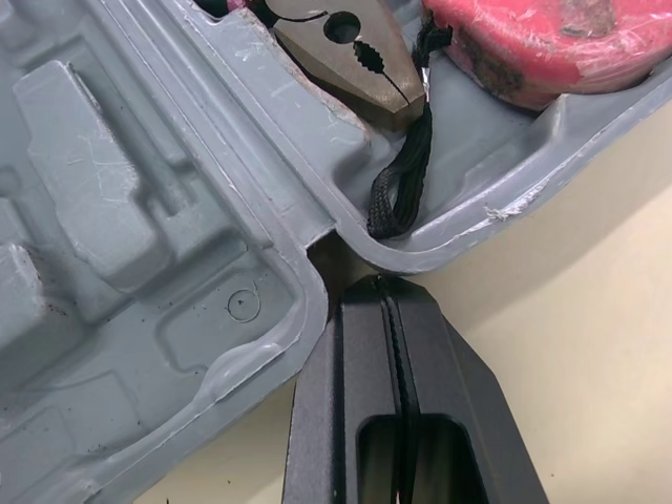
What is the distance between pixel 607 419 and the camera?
0.091m

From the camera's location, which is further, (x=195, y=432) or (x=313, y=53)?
(x=313, y=53)

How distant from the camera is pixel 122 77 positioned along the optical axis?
4.21 inches

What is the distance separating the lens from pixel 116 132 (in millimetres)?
106

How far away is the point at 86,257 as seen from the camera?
93 millimetres

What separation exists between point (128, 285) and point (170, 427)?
0.034m

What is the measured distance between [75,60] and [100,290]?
2.60 inches

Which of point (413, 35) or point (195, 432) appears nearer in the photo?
point (195, 432)

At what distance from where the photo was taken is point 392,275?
0.293 ft

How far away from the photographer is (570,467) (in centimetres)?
8.9

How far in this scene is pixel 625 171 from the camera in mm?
106

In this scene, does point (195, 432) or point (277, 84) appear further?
point (277, 84)

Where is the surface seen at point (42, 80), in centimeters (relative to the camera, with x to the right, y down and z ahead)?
(-7.9, -4.6, 10.8)

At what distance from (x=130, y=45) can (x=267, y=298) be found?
7.3cm

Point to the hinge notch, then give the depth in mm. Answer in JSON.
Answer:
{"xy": [320, 247], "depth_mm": 93}

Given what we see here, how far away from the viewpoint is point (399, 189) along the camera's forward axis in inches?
3.84

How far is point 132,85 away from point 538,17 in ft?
0.326

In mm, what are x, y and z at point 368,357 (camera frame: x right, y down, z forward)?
(4, 17, 67)
